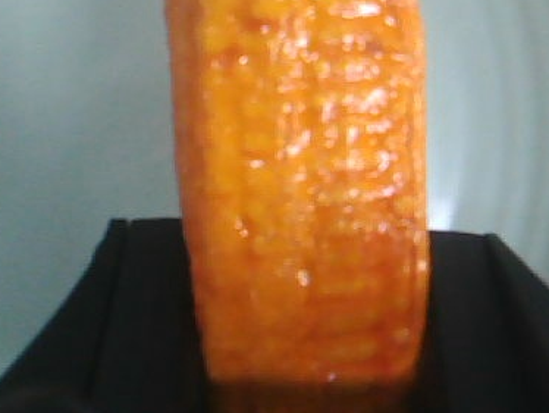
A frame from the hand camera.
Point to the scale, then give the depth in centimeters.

Not in frame.

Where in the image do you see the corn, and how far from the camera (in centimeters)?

(300, 90), 8.1 centimetres

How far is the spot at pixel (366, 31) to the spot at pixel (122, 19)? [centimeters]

7.8 centimetres.

